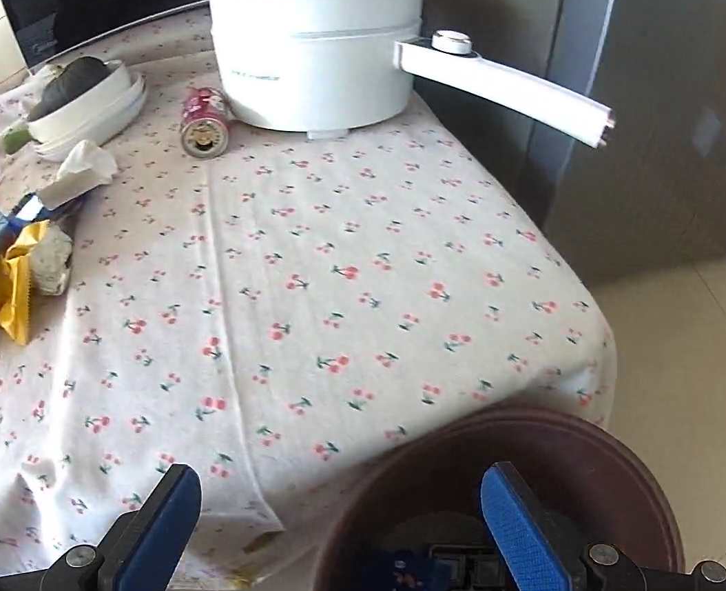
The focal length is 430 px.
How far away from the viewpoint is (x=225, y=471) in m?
0.20

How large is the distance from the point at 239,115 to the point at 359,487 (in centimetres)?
38.0

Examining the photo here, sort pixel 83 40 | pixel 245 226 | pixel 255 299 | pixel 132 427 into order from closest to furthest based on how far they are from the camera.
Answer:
1. pixel 132 427
2. pixel 255 299
3. pixel 245 226
4. pixel 83 40

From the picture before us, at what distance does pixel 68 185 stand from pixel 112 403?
235 mm

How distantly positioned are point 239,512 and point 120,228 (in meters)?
0.26

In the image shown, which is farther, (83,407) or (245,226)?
(245,226)

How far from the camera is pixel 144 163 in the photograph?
40.2cm

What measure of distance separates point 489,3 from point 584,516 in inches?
22.81

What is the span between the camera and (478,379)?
23.9cm

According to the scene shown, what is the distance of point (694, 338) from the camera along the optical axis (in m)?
0.62

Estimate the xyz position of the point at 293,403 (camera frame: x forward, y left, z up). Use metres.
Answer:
(0.229, 0.039, -0.060)

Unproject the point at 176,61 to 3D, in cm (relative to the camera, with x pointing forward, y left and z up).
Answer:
(51.8, 26.5, 35.8)

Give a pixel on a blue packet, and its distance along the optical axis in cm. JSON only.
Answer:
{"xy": [402, 582], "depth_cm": 38.8}

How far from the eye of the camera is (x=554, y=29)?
0.35m

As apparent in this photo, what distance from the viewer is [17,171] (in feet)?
1.43

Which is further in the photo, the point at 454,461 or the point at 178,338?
the point at 454,461

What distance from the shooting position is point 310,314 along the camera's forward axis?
27.1 centimetres

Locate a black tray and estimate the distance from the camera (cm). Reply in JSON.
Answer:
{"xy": [471, 589], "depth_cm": 39.2}

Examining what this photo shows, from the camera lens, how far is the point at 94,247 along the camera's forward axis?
1.041ft
